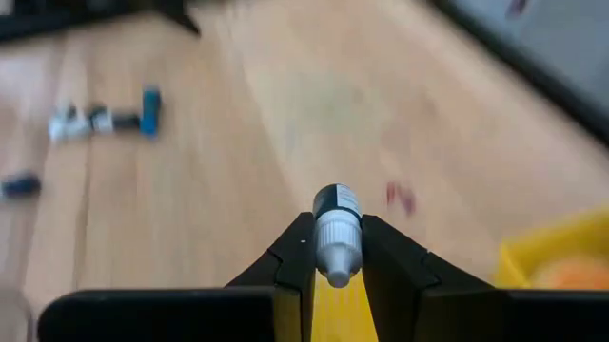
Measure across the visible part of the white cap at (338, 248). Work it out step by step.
Physical size ≈ 2.6 cm
Endpoints: (338, 209), (338, 287)
Apparent size = 287 - 209 = 78 px
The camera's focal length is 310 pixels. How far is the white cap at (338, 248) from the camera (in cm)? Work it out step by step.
Distance from the camera = focal length × physical size / apparent size = 310 × 2.6 / 78 = 10.3 cm
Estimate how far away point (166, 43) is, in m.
0.450
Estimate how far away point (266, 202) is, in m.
0.287
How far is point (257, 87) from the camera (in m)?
0.382
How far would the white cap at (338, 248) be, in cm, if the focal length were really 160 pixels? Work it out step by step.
Distance from the camera = focal length × physical size / apparent size = 160 × 2.6 / 78 = 5.3 cm
